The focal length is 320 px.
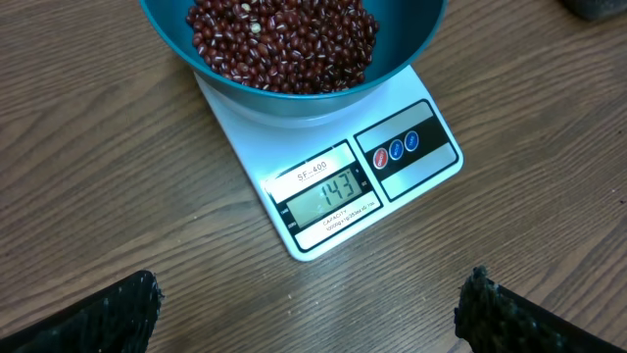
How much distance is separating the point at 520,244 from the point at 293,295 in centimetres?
18.3

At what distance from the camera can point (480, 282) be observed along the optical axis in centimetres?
8.7

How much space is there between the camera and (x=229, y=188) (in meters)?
0.235

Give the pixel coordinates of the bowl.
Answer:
(411, 44)

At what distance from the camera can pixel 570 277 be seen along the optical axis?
0.816 feet

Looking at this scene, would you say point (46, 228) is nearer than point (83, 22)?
Yes

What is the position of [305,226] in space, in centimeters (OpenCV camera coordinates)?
(-0.7, 3.3, 21.8)

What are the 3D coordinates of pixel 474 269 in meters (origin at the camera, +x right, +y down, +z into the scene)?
(0.122, 0.070, 0.242)

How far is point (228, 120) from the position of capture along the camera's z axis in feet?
0.736

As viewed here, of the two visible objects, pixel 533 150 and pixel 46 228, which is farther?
pixel 533 150

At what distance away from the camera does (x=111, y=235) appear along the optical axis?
219 mm

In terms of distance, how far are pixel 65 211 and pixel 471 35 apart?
361 millimetres

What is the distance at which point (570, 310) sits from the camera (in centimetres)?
24.3

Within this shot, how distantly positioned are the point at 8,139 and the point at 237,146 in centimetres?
16.7

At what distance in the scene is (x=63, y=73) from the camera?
24.2 centimetres

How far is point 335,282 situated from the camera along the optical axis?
0.750 feet

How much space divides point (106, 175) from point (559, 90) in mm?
387

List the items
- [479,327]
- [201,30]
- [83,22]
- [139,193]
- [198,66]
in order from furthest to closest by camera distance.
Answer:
[83,22] > [139,193] > [201,30] > [198,66] > [479,327]
